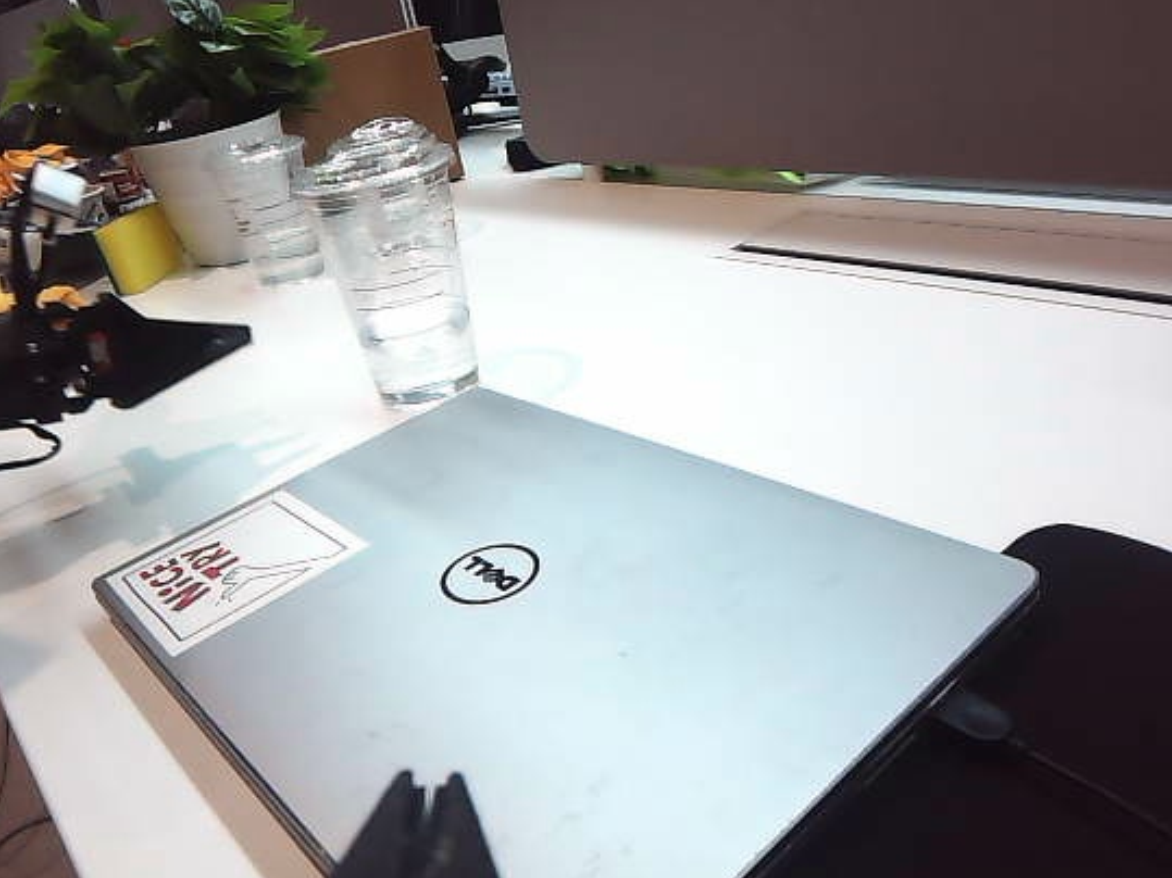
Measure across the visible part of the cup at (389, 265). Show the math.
Real size ≈ 7.2 cm
Opposite edges: (340, 284), (456, 241)
Size in pixels = √((456 - 340)² + (284 - 241)²) = 124 px
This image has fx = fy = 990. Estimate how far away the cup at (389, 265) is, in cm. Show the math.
Distance from the camera = focal length · real size / size in pixels = 990 · 7.2 / 124 = 57.5 cm
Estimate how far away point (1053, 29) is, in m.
0.636
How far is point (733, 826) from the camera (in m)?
0.261
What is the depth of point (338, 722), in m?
0.330
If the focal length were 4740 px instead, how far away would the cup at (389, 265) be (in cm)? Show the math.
Distance from the camera = focal length · real size / size in pixels = 4740 · 7.2 / 124 = 275.2 cm
